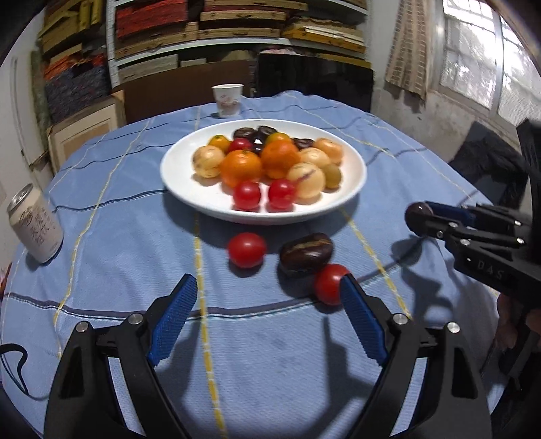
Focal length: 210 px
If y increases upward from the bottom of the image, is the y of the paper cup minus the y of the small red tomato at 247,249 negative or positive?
positive
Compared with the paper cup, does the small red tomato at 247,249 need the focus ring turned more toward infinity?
no
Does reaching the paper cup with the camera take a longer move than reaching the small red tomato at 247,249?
yes
